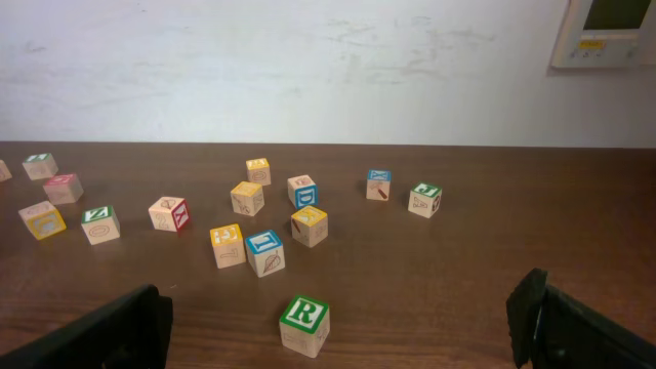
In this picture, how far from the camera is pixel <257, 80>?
580 mm
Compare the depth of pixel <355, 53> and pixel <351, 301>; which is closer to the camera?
pixel <351, 301>
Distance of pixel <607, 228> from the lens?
396 mm
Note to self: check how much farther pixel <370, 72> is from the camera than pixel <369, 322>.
276 mm
